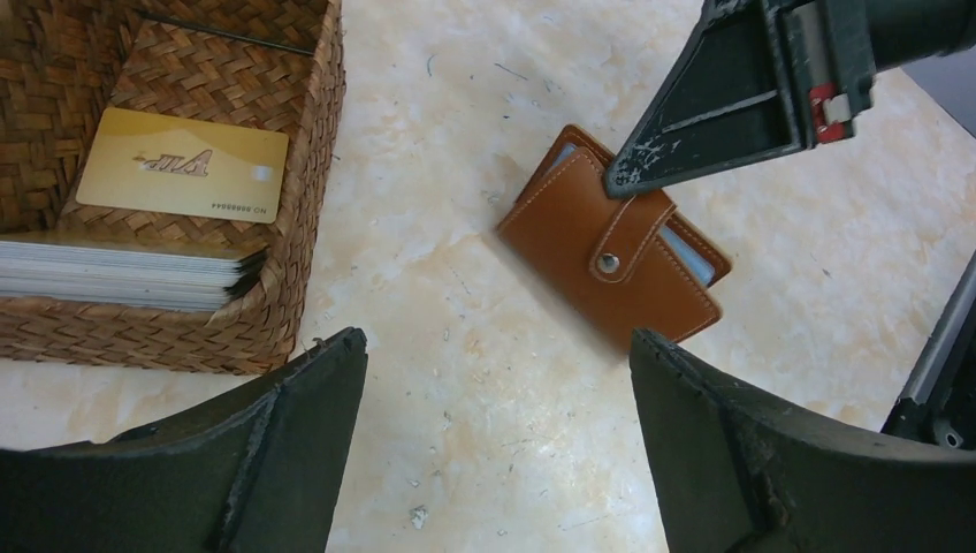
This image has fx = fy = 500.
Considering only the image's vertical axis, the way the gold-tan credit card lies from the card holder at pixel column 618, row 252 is up.
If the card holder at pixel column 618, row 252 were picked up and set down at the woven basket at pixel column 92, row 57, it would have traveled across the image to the left.
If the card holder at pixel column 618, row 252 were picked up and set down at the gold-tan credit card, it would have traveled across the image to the left.
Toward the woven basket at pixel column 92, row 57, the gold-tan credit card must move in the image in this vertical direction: up.
